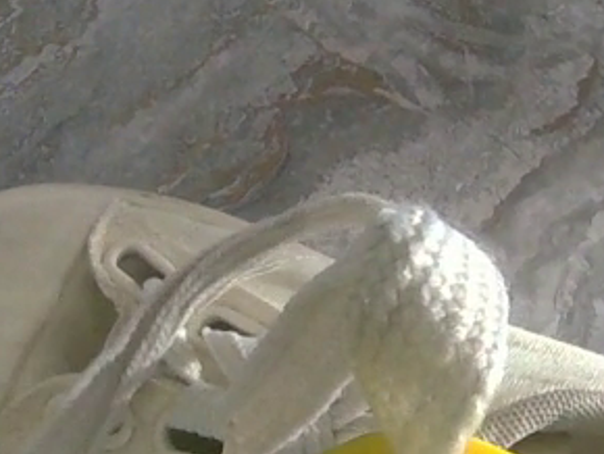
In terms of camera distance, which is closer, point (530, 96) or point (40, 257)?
point (40, 257)

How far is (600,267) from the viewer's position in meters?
0.244

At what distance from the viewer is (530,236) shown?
25.2 centimetres

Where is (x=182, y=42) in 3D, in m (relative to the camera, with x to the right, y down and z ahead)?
(-0.043, -0.068, 0.303)

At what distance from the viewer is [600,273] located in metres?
0.244

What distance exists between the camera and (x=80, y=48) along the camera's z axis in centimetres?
30.8

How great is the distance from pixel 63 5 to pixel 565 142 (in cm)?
19.5

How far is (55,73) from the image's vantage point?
304 millimetres

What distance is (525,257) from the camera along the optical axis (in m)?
0.249

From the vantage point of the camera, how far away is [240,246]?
173 mm

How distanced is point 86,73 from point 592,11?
0.186 meters

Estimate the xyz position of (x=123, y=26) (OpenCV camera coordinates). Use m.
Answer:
(-0.066, -0.075, 0.310)

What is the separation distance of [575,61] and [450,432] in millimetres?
236

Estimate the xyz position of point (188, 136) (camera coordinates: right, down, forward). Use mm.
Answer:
(-38, -31, 284)

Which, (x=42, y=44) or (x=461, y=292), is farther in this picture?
(x=42, y=44)

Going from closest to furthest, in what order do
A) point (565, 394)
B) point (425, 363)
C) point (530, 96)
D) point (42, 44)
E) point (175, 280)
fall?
point (425, 363) < point (565, 394) < point (175, 280) < point (530, 96) < point (42, 44)

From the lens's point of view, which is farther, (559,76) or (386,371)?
(559,76)

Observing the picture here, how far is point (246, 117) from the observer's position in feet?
0.934

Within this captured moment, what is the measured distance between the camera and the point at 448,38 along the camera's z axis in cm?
29.1

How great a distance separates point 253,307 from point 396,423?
0.118 meters

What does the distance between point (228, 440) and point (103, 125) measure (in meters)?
0.156

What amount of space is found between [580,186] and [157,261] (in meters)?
0.137

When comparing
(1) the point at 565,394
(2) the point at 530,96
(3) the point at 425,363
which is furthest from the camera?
(2) the point at 530,96
